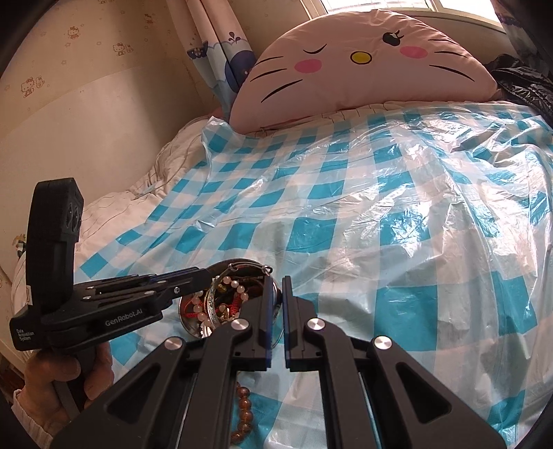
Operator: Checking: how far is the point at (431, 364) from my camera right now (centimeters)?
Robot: around 10.3 centimeters
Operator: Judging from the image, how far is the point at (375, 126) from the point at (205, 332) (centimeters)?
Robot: around 59.1 centimeters
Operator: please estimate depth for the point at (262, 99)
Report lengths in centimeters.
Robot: around 69.6 centimeters
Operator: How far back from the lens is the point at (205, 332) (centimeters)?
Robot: around 16.7 centimeters
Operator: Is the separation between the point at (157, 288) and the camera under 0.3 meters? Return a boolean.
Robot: true
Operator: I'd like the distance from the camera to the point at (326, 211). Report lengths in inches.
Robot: around 11.3 inches
